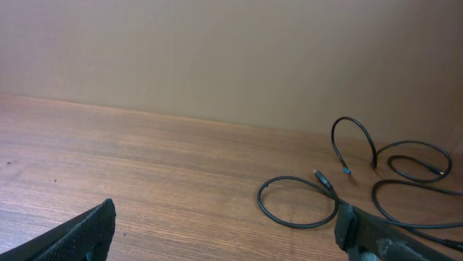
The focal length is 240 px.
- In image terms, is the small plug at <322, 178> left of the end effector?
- no
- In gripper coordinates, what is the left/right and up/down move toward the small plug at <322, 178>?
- You'd move 16.5 centimetres right and 18.3 centimetres down.
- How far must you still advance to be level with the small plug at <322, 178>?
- The small plug at <322, 178>: 27.6 centimetres.
